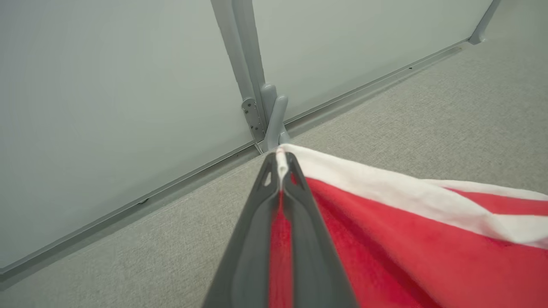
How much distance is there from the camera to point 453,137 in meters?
0.218

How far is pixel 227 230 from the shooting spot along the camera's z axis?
0.194 meters

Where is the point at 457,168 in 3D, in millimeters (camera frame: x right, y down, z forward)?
(177, 20, 196)

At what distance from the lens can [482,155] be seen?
0.206m

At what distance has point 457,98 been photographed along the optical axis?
25.6 centimetres

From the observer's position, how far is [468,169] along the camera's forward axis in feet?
0.642

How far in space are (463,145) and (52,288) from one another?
0.447 meters

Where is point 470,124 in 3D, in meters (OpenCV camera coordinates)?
(0.224, -0.026, 0.229)

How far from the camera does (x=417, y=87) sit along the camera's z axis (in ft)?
0.879

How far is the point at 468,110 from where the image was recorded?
0.798 ft

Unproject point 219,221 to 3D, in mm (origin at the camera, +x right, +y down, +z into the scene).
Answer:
(-52, 72, 203)

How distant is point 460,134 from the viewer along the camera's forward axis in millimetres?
221

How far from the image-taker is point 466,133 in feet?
0.728
